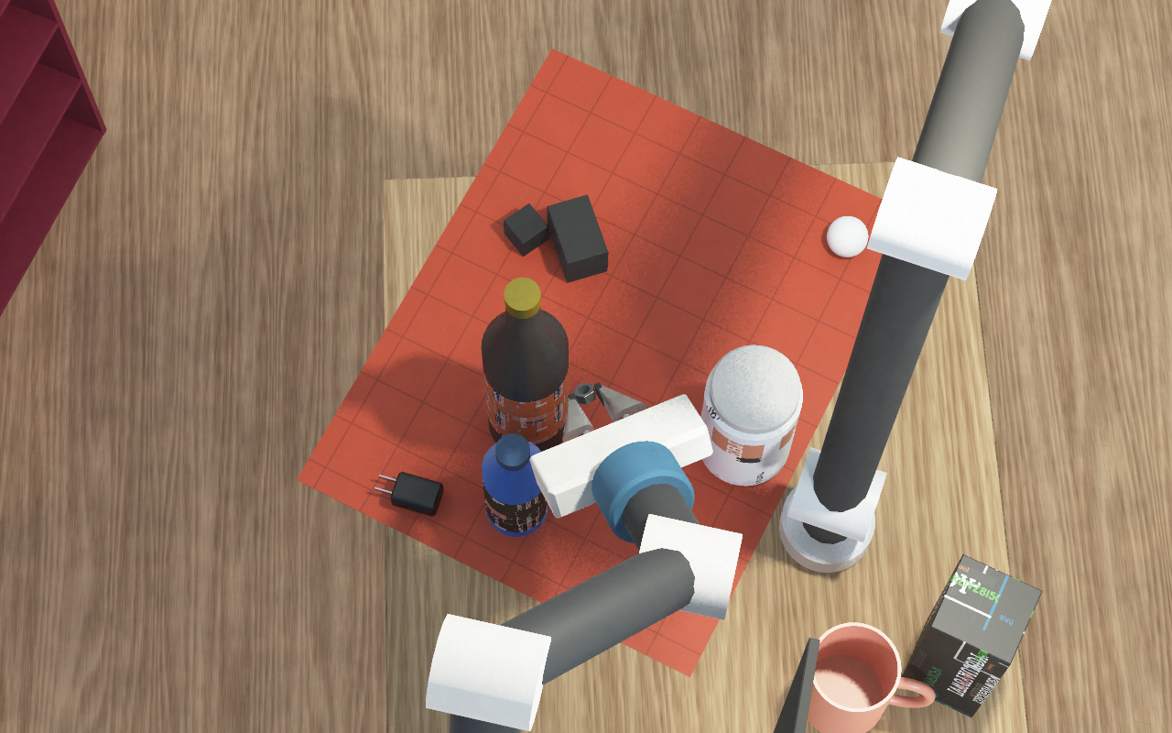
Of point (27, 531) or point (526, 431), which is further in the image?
point (27, 531)

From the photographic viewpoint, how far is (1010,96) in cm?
325.0

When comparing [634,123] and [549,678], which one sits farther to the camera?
[634,123]

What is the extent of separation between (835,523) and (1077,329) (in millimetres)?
1229

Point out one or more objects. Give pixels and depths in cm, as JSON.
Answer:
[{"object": "nut", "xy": [581, 395], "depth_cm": 185.1}, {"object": "charger", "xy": [415, 493], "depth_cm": 209.3}]

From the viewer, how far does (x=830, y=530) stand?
2.01 metres

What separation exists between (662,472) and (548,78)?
2.218ft

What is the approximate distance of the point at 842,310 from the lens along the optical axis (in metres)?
2.19

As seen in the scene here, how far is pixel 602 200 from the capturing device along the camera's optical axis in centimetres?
223.1

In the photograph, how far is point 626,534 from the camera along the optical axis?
1.74 metres

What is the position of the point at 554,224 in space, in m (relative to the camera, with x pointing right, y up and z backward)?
(-0.030, 0.136, -2.170)

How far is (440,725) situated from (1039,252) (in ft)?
4.72

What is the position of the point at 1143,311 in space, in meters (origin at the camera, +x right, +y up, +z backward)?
(0.767, 0.076, -3.129)

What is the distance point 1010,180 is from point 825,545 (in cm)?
127.0

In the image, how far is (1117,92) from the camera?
3.25 meters

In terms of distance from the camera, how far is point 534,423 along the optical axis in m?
2.04

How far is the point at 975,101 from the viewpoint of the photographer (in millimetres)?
1597

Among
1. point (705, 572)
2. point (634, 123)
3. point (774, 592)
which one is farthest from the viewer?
point (634, 123)
